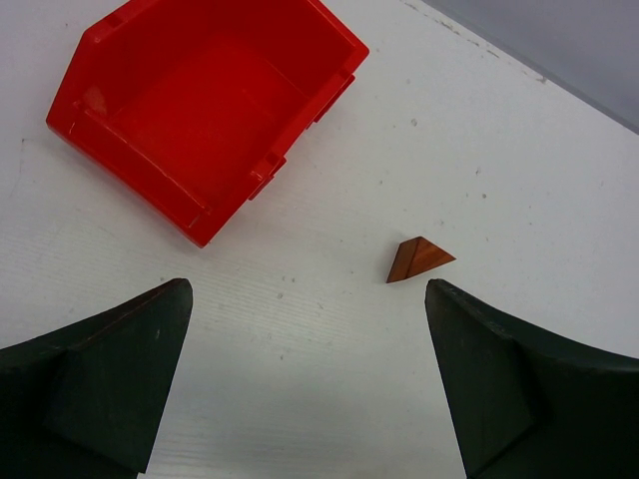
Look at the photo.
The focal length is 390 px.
The reddish-brown wedge: left or right of the hand? Answer in a sentence. The side of the gripper that the reddish-brown wedge is on is the right.
Distance of the red plastic bin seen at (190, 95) from the gripper fingertips in cm? Answer in a sentence. Right now, the red plastic bin is 22.3 cm from the gripper tips.
Forward gap along the gripper's axis between gripper tips and the reddish-brown wedge in cm? Answer in a sentence. Along the tool axis, the reddish-brown wedge sits beyond the tool tip by 12.5 cm.
